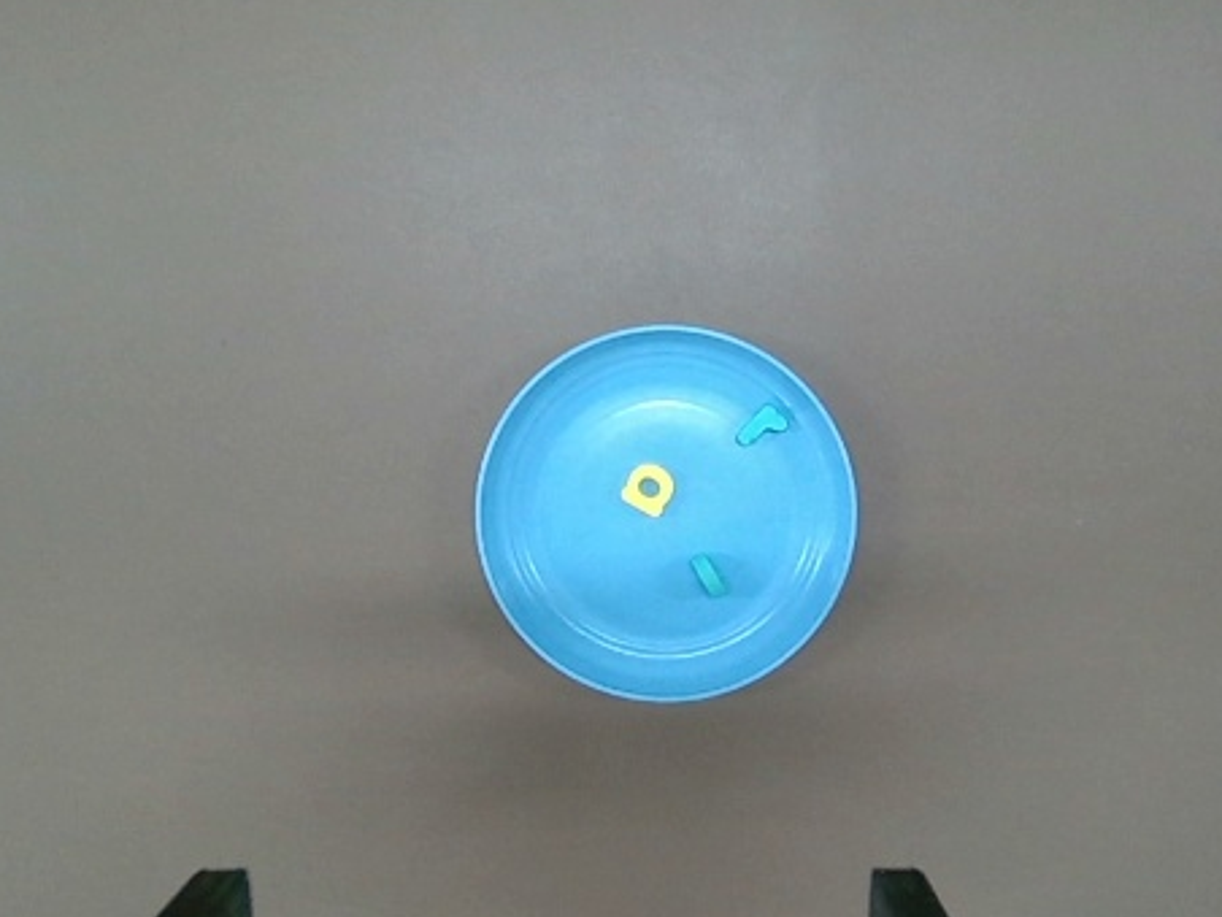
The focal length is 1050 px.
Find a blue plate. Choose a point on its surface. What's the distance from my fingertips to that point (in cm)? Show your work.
Where the fingertips would meet: at (564, 892), depth ≈ 16.4 cm
Blue plate: at (666, 482), depth ≈ 55.7 cm
Forward = object depth - fingertip depth = 55.7 - 16.4 = 39.3 cm
Right of the fingertips ≈ 2.9 cm
Down from the fingertips ≈ -6.9 cm
Total distance = √(forward² + right² + down²) = √(39.3² + 2.9² + (-6.9)²) = 40.0 cm
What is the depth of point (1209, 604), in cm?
56.8
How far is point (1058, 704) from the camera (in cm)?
57.6
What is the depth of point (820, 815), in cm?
58.7
